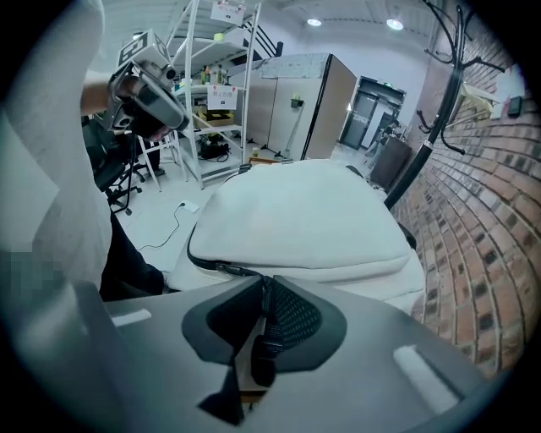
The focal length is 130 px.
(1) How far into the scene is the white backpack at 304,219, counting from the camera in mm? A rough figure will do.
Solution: It's 135 millimetres away.
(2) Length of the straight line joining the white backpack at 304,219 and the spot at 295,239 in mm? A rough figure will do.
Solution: It comes to 28 millimetres.
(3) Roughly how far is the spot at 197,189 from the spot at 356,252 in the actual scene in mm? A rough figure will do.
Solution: Looks like 1551 millimetres.
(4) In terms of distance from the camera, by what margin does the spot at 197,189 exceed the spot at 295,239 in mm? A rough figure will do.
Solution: by 1201 millimetres
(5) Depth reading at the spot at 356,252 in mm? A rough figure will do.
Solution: I'd estimate 98 millimetres.
